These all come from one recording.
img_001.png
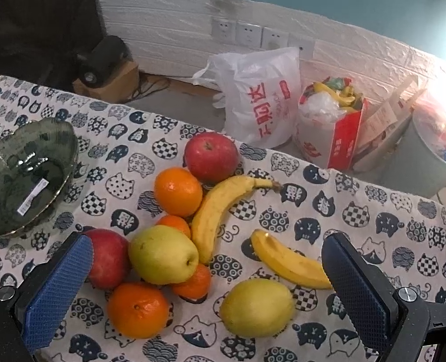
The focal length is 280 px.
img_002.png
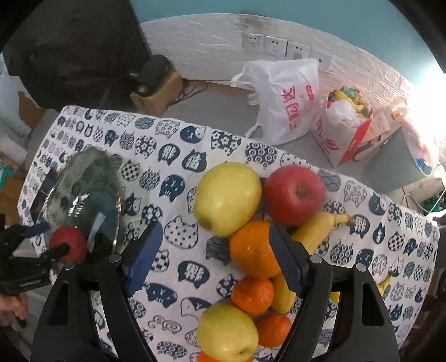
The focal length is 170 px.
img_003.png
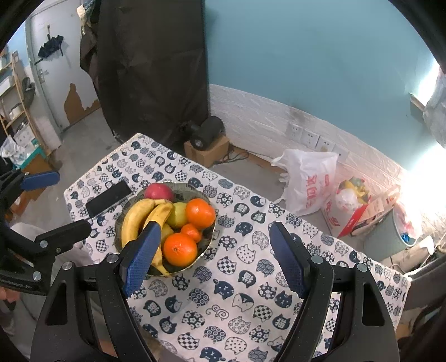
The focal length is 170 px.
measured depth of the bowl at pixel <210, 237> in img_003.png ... 0.336m.
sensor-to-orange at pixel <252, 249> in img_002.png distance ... 0.145m.
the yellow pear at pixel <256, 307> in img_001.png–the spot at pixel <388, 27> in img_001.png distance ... 0.769m.
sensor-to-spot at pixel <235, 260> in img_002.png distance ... 0.156m.
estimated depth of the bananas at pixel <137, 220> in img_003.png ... 0.318m.
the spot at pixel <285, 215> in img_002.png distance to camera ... 0.157m.
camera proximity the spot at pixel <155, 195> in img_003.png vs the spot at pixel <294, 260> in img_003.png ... The spot at pixel <294, 260> in img_003.png.
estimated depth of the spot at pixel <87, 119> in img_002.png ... 0.321m.
